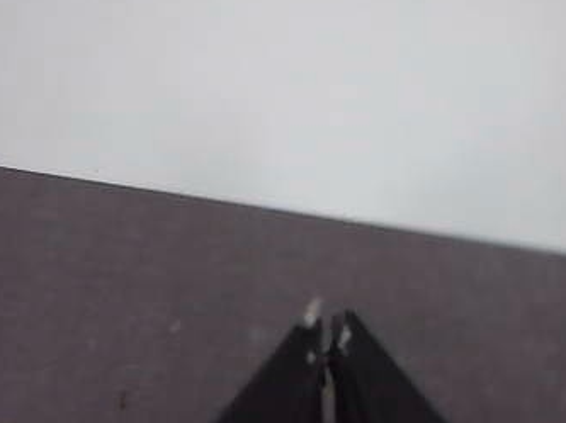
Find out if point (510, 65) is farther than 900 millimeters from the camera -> No
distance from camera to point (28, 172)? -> The camera is 765 millimeters from point (28, 172).
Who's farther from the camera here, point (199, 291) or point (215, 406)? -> Looks like point (199, 291).
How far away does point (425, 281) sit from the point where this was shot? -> Depth: 743 millimeters.
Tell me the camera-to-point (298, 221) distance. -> Roughly 789 millimeters from the viewpoint.
